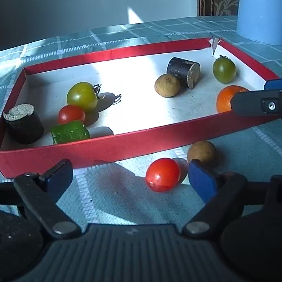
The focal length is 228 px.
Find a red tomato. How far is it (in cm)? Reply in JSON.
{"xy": [71, 114], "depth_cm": 21.8}
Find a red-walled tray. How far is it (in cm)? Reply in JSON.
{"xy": [89, 147], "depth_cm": 17.3}
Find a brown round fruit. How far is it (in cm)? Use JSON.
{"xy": [202, 152], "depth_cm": 16.8}
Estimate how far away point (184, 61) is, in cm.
28.1
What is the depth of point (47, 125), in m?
0.239
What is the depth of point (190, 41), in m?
0.353
